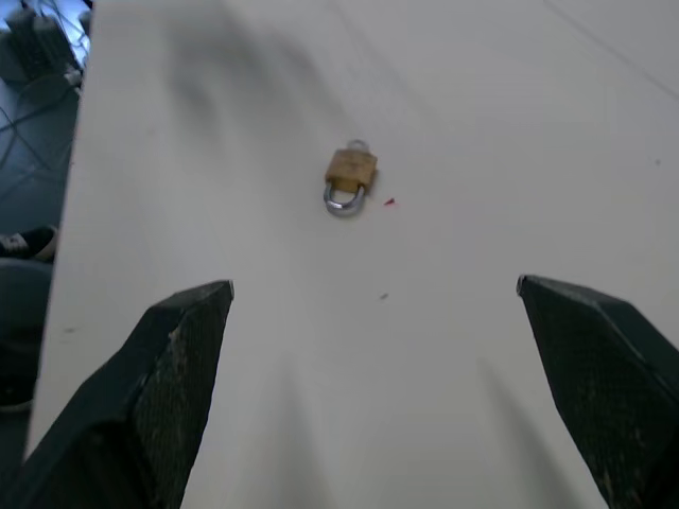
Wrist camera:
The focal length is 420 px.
I'm trying to tell which is farther from the camera, the point at 152,58 or the point at 157,414.
The point at 152,58.
In terms of depth, which comes first from the camera: the point at 580,296 or the point at 173,126?
The point at 580,296.
Range to the point at 317,59?
Approximately 291 mm.
camera distance: the point at 621,435 less than the point at 424,148?
Yes.
How distant is the point at 621,435 from the point at 157,414?
Approximately 73 mm.
